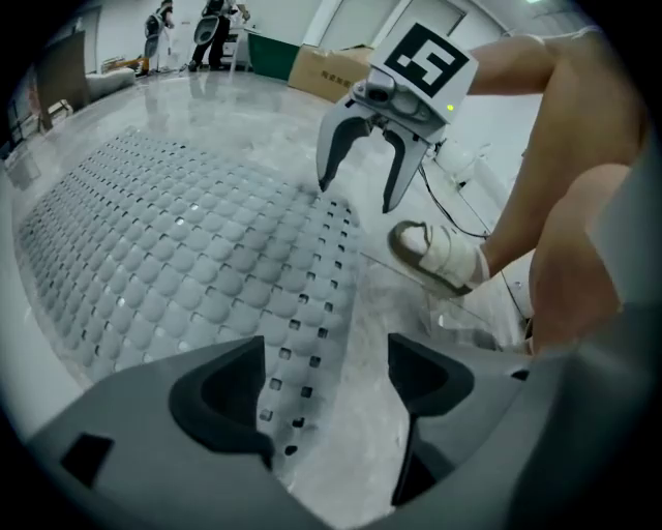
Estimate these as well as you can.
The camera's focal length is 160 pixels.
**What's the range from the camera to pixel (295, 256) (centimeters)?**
19.4

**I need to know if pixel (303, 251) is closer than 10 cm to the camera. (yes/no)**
no

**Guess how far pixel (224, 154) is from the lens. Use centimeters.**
24.4

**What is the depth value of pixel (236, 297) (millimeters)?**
146

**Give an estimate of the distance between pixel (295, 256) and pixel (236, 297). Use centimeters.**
8.4

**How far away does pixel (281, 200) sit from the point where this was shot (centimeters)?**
23.3

